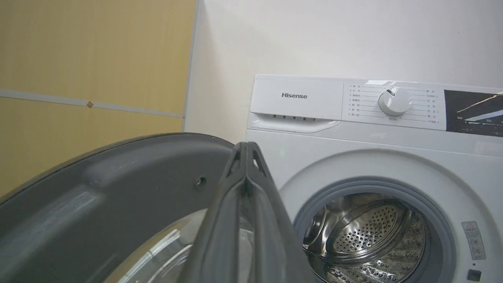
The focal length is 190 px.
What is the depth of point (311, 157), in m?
0.414
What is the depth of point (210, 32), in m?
1.047
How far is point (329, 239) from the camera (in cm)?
78.6
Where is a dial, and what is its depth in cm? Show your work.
Location: (394, 101)
Edge pixels: (383, 111), (407, 91)
Span in the image = √((407 - 383)² + (111 - 91)²) = 31 px
True span ≈ 6.3 cm
Distance from the camera = focal length × true span / span in the image = 190 × 6.3 / 31 = 38.6 cm
